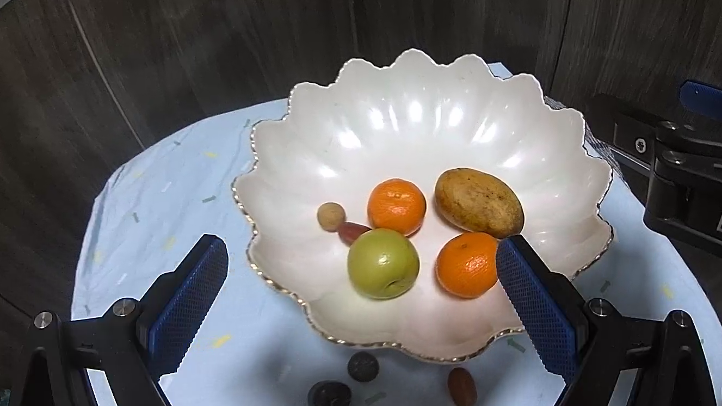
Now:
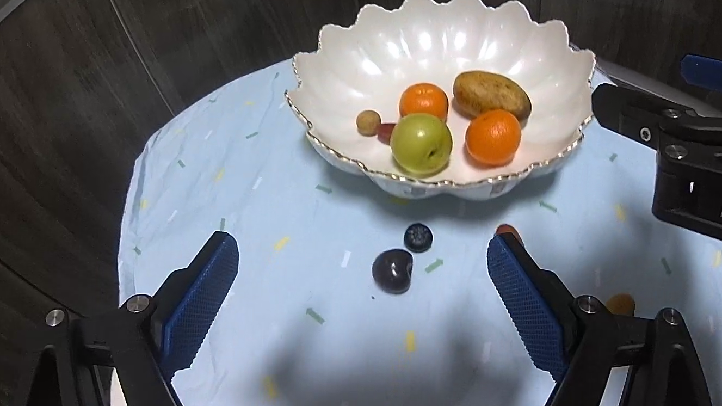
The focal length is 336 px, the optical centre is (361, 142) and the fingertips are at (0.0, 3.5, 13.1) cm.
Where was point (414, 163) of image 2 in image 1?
[370, 289]
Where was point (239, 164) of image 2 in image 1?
[191, 232]
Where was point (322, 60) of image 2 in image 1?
[289, 128]
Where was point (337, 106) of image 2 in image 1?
[299, 185]
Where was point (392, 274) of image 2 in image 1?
out of view
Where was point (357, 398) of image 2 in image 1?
out of view
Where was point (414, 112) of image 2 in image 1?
[379, 227]
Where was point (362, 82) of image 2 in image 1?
[334, 156]
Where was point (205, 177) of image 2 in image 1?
[157, 241]
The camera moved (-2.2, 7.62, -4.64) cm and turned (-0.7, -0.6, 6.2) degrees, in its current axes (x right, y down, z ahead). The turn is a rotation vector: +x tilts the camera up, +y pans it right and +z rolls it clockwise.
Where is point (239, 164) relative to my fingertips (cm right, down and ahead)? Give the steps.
In image 1: (191, 232)
Lens distortion: too large to triangulate
Estimated depth ≈ 32.4 cm
Right of the camera ≈ -12.3 cm
Down from the camera ≈ 2.2 cm
Offset = (right, down, depth) - fingertips = (-12.3, 2.2, 32.4) - (0.0, 3.5, 13.1) = (-12.3, -1.3, 19.3) cm
Would the fingertips close on that exact spot? no
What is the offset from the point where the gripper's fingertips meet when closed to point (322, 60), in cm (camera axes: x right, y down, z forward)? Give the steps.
In image 1: (289, 128)
Lens distortion: small
Without the rotation = (289, 128) rotated by (0.7, 0.6, -6.2) degrees = (291, 132)
Disparity in y = 132 - 60 = 72 px
Pixels from centre = 132 - 142 = -10 px
Depth = (focal length * move down - pixels from centre * move ahead) / disparity = (336 * 7.62 - (-10) * (-4.64)) / 72 = (2560.32 - 46.4) / 72 = 2513.92 / 72 = 34.9 cm
Right of the camera ≈ -4.1 cm
Down from the camera ≈ -8.8 cm
Offset = (right, down, depth) - fingertips = (-4.1, -8.8, 34.9) - (0.0, 3.5, 13.1) = (-4.1, -12.3, 21.8) cm
Would the fingertips close on that exact spot? no
